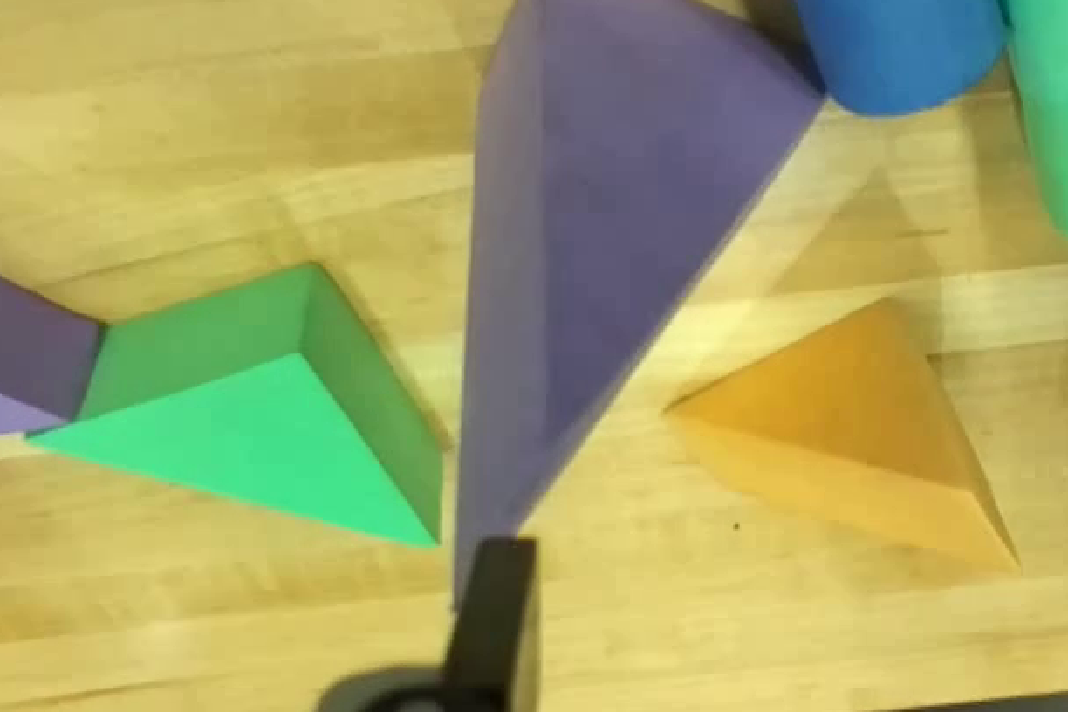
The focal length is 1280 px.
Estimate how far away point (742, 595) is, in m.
0.420
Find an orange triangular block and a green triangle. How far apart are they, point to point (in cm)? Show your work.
Orange triangular block: pixel (824, 430), depth ≈ 31.9 cm
Green triangle: pixel (250, 403), depth ≈ 29.6 cm
Gap across the image ≈ 13.6 cm
Depth gap = 31.9 − 29.6 = 2.3 cm
Straight-line distance = √(gap across the image² + depth gap²) = √(13.6² + 2.3²) = 13.8 cm
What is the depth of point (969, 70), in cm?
25.4
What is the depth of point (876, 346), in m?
0.329
